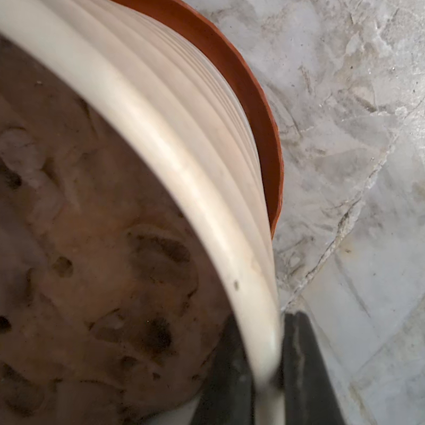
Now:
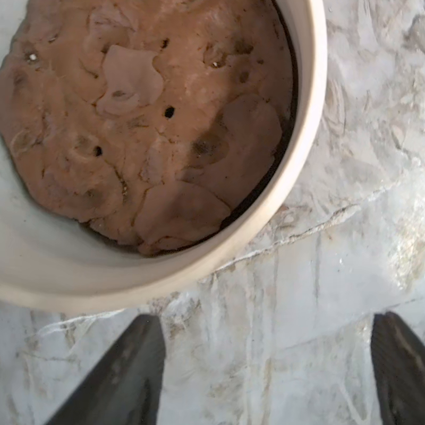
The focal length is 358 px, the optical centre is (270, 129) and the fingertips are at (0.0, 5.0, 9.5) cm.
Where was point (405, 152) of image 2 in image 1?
[383, 110]
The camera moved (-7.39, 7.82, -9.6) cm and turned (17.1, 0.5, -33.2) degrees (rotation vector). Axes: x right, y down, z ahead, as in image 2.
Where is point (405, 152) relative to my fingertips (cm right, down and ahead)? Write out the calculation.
Same point in image 1: (383, 110)
Lens distortion: small
Corrected for the turn = (383, 110) rotated by (-17.1, -0.5, 33.2) degrees = (346, 281)
Parallax in y = 281 - 152 = 129 px
Pixels from centre = 281 - 129 = 152 px
Depth = (focal length × move down - pixels from centre × move ahead) / parallax = (358 × 7.82 - 152 × (-9.6)) / 129 = (2799.56 - (-1459.2)) / 129 = 4258.76 / 129 = 33.0 cm
Right of the camera = (x - centre x) × depth / focal length = (405 - 270) × 33.0 / 358 = 12.4 cm
Down from the camera = (y - centre y) × depth / focal length = (152 - 129) × 33.0 / 358 = 2.1 cm
Offset = (right, down, depth) - fingertips = (12.4, 2.1, 33.0) - (0.0, 5.0, 9.5) = (12.4, -2.9, 23.5) cm
Would closing now pinch that exact spot? no
